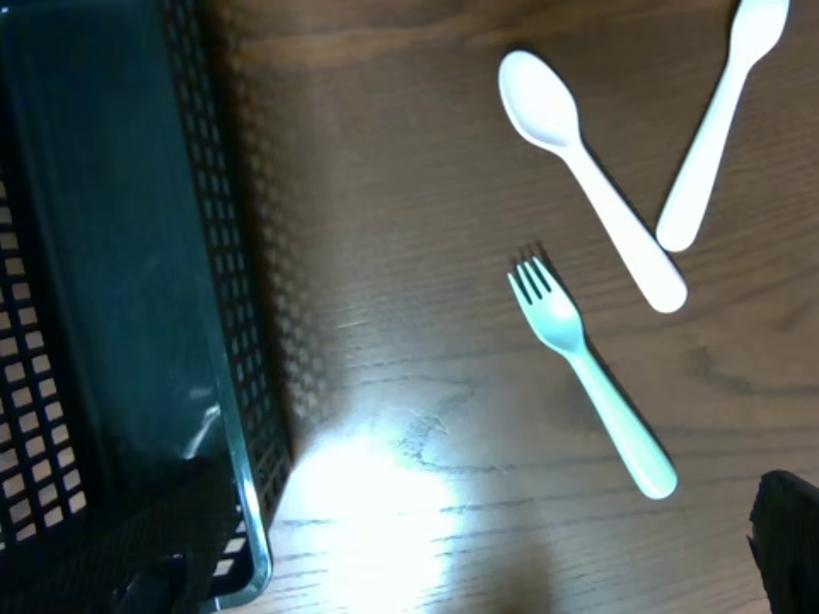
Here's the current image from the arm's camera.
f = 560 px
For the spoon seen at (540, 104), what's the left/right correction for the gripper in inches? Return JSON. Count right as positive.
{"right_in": 1.0}
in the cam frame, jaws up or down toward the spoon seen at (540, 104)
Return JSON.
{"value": "up"}
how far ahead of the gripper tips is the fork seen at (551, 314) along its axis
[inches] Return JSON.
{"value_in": 7.9}
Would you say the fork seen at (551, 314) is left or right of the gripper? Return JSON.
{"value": "right"}
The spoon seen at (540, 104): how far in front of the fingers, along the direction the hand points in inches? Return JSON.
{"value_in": 9.0}
